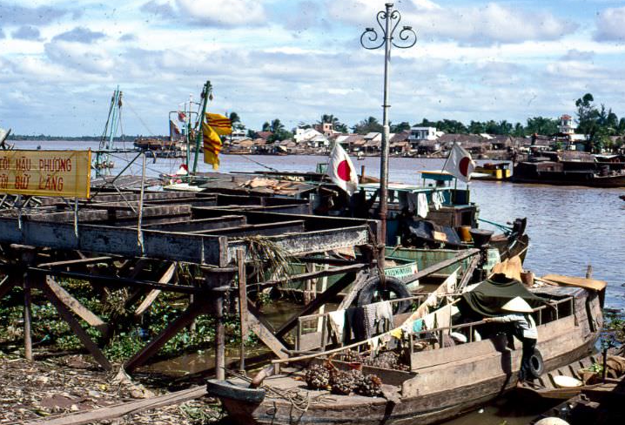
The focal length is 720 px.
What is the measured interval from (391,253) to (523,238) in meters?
6.01

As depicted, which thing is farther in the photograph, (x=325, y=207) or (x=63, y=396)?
(x=325, y=207)

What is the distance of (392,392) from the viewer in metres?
11.0

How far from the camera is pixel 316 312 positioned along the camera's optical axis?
1580cm

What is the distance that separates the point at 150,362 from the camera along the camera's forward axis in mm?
14853

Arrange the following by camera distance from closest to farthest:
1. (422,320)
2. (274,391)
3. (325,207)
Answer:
(274,391), (422,320), (325,207)

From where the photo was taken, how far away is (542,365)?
14.2 m

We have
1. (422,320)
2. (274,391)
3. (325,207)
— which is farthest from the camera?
(325,207)

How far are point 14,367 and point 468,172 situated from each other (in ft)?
56.2

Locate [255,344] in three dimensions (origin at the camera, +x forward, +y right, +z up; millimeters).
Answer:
(16159, -1273, -2945)

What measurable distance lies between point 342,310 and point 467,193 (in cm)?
1650

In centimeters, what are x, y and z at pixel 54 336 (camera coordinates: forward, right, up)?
(1553, -553, -266)

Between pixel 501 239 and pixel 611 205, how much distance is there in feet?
121

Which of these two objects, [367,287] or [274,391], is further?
[367,287]

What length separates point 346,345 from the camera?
41.2 ft

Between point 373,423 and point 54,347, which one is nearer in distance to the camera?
point 373,423

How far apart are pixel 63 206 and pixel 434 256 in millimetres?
11913

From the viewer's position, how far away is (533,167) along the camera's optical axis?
7951 centimetres

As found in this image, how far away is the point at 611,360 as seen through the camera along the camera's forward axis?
13.9 meters

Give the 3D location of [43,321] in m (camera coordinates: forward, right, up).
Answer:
(16.49, -6.11, -2.49)

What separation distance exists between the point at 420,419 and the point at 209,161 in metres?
21.6

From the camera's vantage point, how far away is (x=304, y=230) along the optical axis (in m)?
14.3

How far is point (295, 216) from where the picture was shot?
584 inches
